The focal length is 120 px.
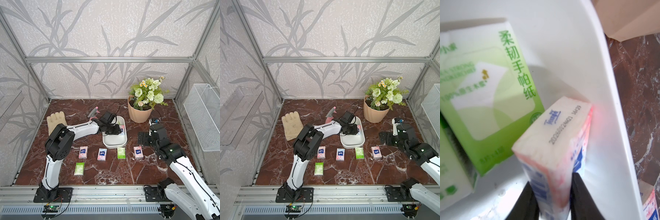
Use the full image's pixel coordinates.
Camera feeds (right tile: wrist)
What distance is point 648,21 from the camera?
0.366ft

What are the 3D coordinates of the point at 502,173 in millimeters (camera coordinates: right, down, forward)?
(-38, 48, 102)

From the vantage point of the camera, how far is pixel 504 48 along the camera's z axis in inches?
2.91

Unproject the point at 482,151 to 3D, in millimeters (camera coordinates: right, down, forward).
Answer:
(-37, 22, 70)

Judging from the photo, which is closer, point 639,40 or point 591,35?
point 591,35

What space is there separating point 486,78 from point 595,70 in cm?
6.2

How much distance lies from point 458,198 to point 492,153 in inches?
0.97

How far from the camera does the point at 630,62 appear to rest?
0.187 meters

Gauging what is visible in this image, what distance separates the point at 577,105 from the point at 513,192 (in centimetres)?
8.9

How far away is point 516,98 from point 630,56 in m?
0.197

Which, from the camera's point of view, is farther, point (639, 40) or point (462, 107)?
point (639, 40)

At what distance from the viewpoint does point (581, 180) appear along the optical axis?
80 mm

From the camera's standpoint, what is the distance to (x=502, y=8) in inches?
2.63

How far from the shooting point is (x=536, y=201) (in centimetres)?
7.4

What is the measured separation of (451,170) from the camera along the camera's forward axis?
64 mm

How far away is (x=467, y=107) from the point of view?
66 mm
